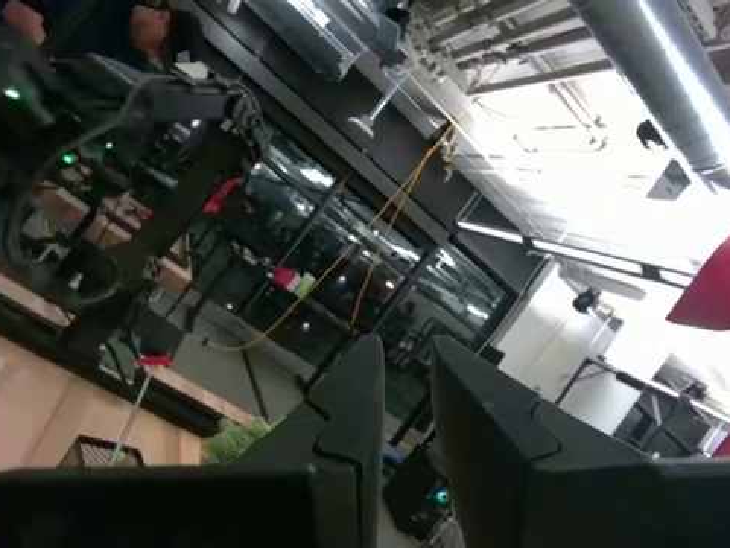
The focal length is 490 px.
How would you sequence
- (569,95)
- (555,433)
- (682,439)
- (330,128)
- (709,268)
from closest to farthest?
(555,433) → (709,268) → (569,95) → (682,439) → (330,128)

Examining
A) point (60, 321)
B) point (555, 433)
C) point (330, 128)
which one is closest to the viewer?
point (555, 433)

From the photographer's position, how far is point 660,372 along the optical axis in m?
4.19

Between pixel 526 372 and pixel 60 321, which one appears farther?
pixel 526 372

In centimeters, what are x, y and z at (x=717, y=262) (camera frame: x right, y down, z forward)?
(27.3, -0.9, 37.8)

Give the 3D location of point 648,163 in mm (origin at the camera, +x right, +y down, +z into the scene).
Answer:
(1886, -733, 3248)

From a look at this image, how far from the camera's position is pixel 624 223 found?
381.9 cm

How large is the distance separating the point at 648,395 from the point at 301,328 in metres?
3.02

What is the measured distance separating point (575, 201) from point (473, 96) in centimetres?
122.0

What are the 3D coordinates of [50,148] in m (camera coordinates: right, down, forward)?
(-0.260, -0.104, 0.410)

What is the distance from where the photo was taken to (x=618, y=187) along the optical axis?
3.65 metres

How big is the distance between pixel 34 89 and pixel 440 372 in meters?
0.42

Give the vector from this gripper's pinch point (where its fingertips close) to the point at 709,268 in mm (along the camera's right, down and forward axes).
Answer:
(259, -22, 274)

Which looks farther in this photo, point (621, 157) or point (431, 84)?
point (431, 84)

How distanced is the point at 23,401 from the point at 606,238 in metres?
4.34

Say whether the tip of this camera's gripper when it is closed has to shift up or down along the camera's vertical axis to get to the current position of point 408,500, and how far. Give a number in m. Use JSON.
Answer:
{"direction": "down", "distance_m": 1.565}

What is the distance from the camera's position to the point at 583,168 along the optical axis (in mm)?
3752

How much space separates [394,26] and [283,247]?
2.02 meters

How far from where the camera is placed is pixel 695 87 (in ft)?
6.53

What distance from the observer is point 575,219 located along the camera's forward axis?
4281 millimetres

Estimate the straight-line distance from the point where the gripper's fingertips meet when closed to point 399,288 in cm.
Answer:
466.7

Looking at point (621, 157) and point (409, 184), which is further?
point (409, 184)

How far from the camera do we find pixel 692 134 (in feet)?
7.04

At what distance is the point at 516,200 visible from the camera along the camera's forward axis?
470.4 cm

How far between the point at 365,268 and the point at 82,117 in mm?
4263

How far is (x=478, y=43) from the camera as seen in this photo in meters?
3.58

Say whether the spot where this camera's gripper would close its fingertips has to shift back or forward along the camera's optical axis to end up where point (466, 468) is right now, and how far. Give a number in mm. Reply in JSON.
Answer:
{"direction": "back", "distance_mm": 26}
